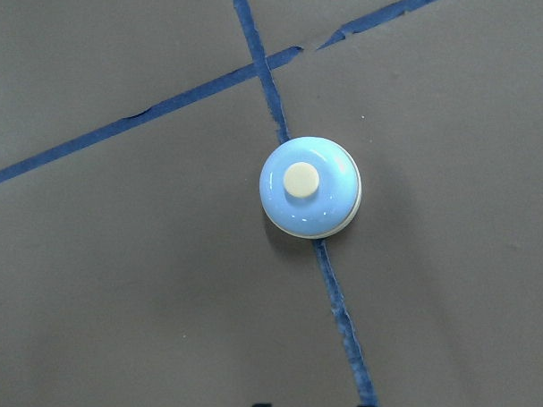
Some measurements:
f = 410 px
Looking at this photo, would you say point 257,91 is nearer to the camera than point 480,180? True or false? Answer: False
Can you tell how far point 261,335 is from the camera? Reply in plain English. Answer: The depth of point 261,335 is 27.2 cm.
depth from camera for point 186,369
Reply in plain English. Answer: Point 186,369 is at a depth of 28.2 cm.
